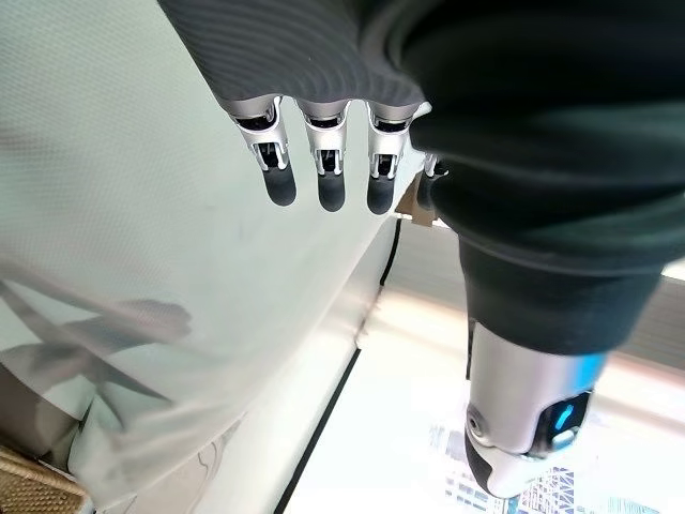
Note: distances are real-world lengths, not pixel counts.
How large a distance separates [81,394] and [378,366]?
7.034ft

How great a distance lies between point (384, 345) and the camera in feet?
7.953

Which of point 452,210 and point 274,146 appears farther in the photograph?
point 274,146

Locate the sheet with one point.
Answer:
(161, 268)

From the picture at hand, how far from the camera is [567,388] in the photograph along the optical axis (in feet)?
0.211

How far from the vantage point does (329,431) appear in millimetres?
2143

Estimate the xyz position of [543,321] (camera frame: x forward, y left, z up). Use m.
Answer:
(0.059, -0.034, -0.008)

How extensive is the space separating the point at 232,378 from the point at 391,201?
1.088ft

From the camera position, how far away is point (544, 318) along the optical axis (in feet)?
0.191

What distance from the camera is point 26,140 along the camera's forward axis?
0.189m

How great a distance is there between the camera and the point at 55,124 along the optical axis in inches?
7.44

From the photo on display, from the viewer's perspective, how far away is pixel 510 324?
0.063 meters

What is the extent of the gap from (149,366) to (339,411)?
2.054 meters

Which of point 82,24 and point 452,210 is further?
point 82,24

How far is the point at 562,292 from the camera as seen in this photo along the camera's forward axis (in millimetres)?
55

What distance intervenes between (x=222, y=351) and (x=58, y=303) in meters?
0.149

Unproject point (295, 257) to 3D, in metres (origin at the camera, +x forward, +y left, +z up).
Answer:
(0.392, 0.065, 0.021)

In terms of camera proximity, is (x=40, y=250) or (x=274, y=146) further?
(x=40, y=250)
